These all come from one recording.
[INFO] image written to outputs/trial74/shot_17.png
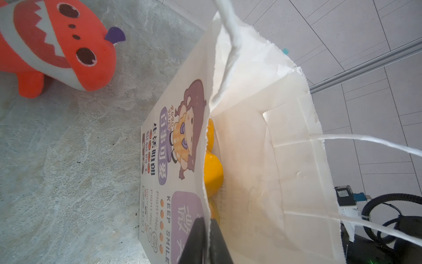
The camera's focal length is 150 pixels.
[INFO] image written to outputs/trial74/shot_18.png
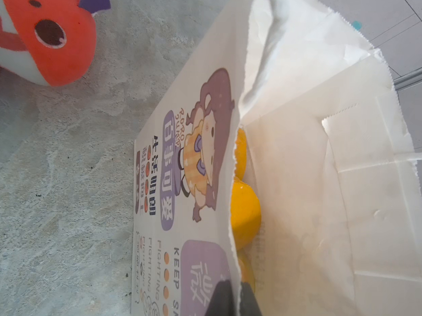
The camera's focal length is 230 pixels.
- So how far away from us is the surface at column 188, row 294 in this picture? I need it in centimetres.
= 12.3
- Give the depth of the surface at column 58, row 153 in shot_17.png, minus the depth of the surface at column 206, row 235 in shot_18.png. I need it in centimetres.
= 13.1
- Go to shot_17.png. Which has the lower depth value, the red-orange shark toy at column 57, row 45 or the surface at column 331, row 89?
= red-orange shark toy at column 57, row 45
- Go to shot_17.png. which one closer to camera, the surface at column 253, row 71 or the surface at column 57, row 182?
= surface at column 253, row 71
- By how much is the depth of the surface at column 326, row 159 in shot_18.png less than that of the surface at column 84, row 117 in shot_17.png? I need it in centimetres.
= 5.7
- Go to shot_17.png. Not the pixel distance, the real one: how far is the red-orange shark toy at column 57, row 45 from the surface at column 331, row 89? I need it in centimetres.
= 103.4
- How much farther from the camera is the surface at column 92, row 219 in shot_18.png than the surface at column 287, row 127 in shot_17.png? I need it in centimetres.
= 8.9
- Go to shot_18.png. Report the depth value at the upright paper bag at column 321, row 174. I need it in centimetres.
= 21.3
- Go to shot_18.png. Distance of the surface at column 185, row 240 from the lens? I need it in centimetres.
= 13.1
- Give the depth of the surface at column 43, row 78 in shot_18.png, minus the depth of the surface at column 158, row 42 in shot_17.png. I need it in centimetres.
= -12.9
